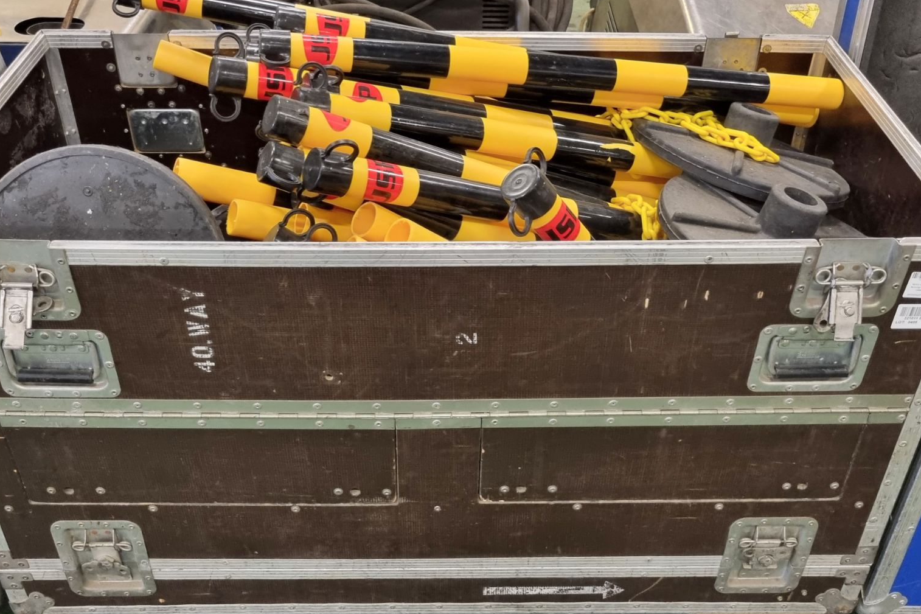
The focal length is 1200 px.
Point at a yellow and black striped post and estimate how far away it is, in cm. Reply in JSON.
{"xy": [545, 73], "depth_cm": 170.0}
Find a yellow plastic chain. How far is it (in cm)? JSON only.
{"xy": [698, 127], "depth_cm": 168.9}
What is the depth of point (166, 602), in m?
1.663
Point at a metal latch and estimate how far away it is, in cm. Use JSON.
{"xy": [16, 283], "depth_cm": 136.3}
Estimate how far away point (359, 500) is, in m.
1.563
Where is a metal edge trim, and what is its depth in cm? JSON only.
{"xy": [415, 406], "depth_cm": 147.4}
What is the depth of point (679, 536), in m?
1.597
